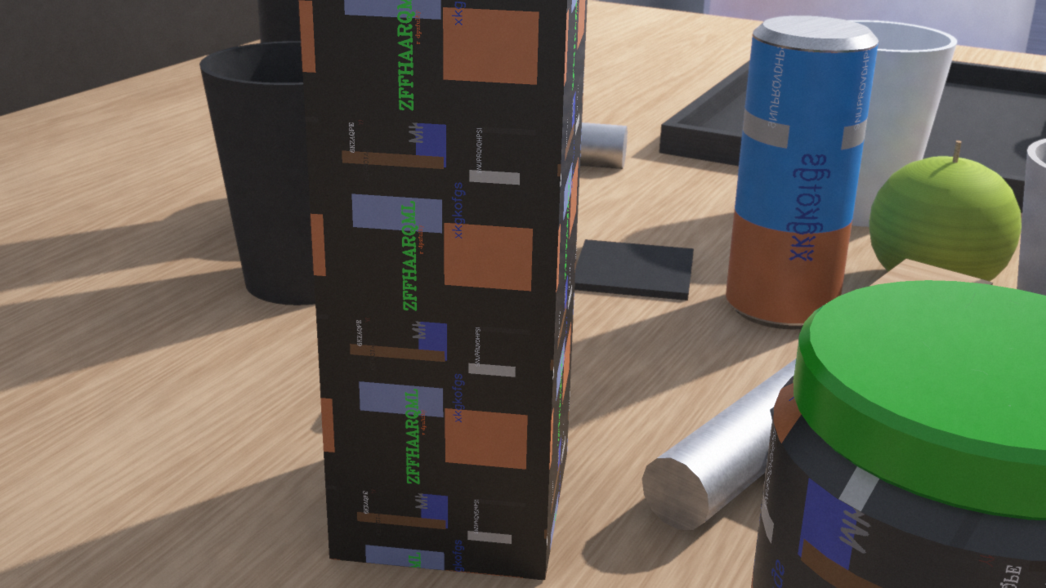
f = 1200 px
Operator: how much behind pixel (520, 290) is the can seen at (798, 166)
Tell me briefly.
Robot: Around 0.17 metres deeper.
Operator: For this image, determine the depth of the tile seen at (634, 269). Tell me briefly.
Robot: Roughly 0.60 metres from the viewpoint.
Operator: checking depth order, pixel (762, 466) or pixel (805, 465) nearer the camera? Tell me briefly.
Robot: Going with pixel (805, 465).
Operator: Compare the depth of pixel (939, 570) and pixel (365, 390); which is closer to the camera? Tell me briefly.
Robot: Pixel (939, 570) is closer.
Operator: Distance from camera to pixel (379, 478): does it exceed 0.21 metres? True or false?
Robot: true
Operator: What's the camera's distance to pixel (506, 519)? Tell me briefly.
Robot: The camera is 0.37 metres from pixel (506, 519).
